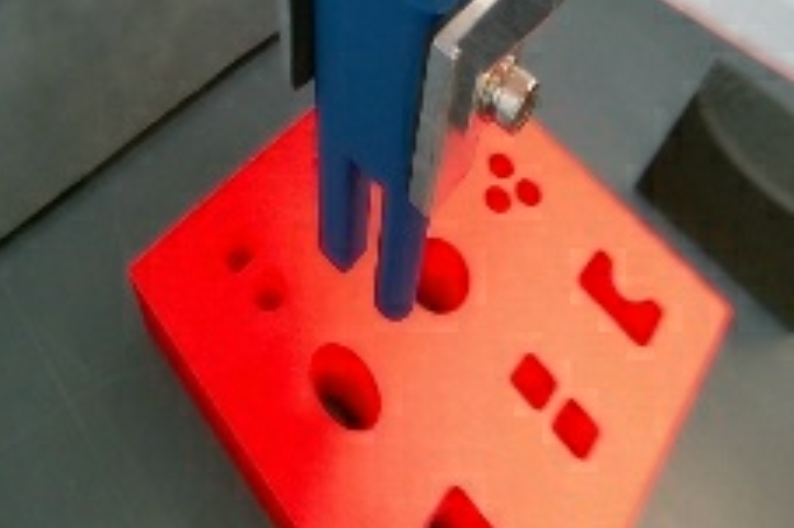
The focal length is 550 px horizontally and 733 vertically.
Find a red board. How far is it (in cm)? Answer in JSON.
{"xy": [463, 480], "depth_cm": 24.3}
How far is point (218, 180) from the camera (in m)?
0.364
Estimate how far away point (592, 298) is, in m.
0.290
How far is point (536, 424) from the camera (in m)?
0.257
